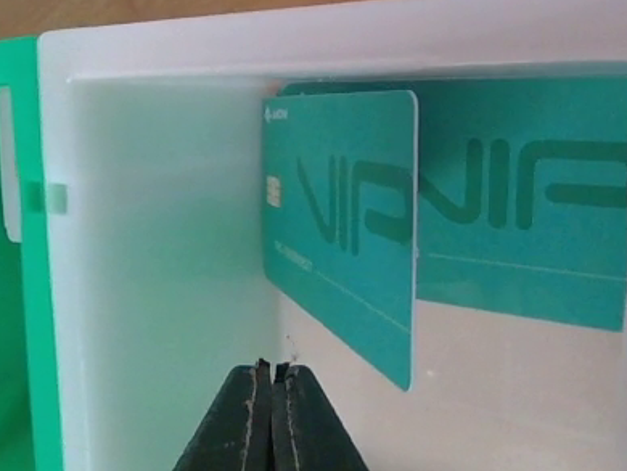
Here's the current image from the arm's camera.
How far in front of the tool tip does the teal credit card @ (341, 153) sit along the gripper's pointing direction, ignoring sideways offset?
Options: 5.5 cm | 7.8 cm
-> 5.5 cm
Does reaching the teal credit card @ (341, 153) mean moving the hand left or right?
Options: right | left
-> right
I'm the arm. In my wrist camera, how far is the teal credit card @ (341, 153) above or below where I'm pointing?
-> Up: 1.6 cm.
